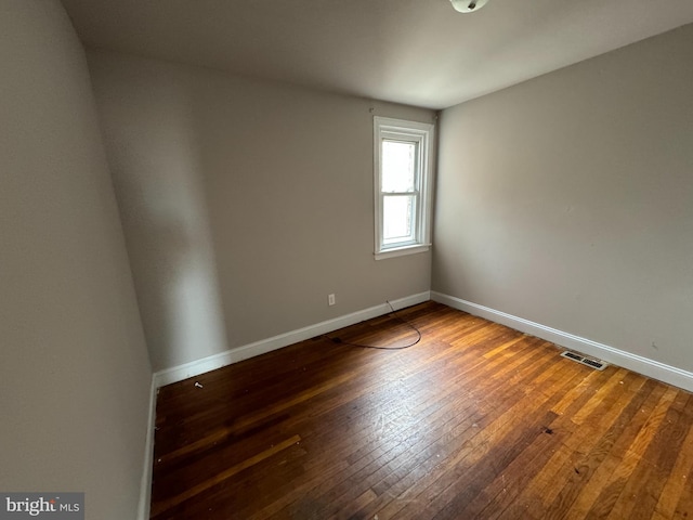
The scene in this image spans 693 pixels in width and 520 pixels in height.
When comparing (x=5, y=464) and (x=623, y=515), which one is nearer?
(x=5, y=464)

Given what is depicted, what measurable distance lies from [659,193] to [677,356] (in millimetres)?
1139

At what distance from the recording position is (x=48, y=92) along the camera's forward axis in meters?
0.96

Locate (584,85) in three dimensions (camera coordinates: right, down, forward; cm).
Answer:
(181, -133, 214)

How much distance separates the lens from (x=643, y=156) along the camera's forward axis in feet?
6.37

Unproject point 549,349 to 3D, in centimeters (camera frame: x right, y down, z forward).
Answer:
(179, 79, 248)

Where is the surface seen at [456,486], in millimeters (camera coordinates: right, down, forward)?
(527, 1087, 1350)

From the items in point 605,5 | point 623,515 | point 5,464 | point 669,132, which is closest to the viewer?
point 5,464

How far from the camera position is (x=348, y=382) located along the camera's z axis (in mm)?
2125

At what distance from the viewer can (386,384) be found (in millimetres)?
2107

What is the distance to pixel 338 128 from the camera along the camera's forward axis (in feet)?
8.63

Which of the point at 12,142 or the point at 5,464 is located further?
the point at 12,142

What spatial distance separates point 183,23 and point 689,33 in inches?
116

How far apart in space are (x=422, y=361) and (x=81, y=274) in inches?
88.3

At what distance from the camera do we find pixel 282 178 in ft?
7.85

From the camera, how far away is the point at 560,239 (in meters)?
2.45

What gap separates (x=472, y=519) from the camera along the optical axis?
1212 millimetres

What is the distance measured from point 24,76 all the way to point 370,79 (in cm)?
210

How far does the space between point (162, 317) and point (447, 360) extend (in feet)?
7.47

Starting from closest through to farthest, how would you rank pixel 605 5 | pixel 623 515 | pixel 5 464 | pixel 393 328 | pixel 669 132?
pixel 5 464 < pixel 623 515 < pixel 605 5 < pixel 669 132 < pixel 393 328

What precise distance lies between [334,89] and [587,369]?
3.09 m

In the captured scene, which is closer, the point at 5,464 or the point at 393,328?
the point at 5,464

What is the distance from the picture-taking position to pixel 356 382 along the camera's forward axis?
212 cm
